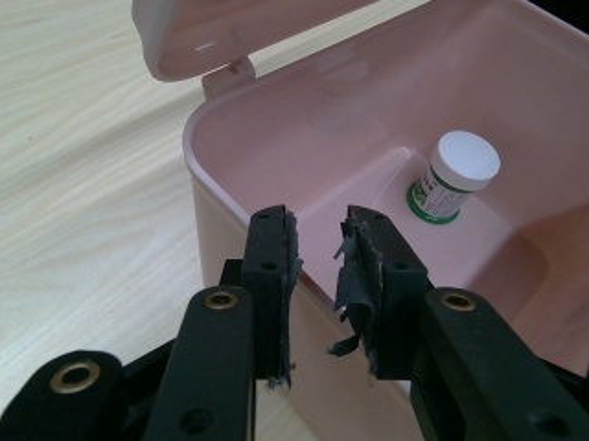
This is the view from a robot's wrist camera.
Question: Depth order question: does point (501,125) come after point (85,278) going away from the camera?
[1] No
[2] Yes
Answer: [2]

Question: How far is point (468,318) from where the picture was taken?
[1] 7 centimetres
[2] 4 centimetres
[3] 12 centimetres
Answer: [1]

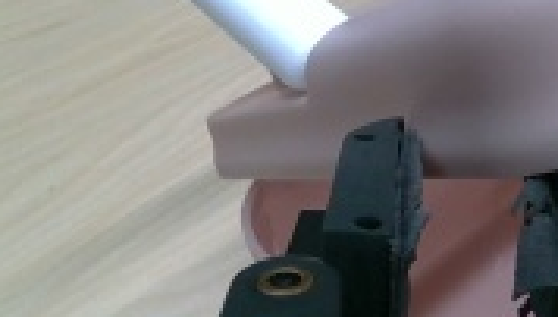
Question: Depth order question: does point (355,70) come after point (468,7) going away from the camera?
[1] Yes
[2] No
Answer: [1]

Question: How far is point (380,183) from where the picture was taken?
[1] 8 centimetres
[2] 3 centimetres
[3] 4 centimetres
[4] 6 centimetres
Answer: [1]

